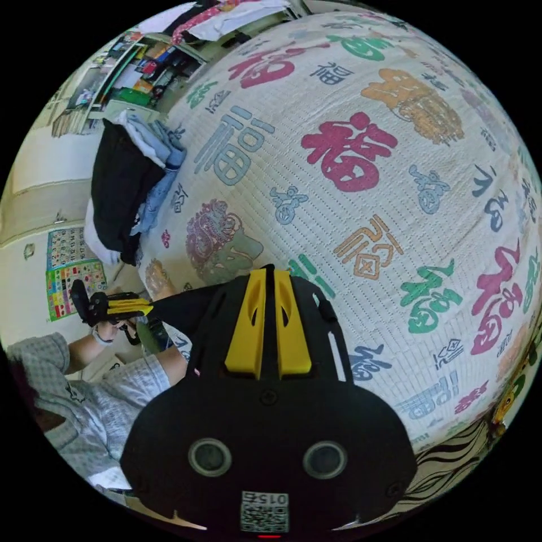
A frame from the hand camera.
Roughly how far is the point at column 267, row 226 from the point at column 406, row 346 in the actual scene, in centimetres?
26.1 cm.

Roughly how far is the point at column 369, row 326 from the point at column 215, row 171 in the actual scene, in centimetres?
33.1 cm.

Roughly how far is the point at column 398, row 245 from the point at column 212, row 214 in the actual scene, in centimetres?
27.5 cm.

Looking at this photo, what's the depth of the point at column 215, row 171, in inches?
8.8 in.

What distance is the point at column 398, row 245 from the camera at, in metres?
0.147 m.

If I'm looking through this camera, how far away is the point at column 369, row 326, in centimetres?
17.9 cm.

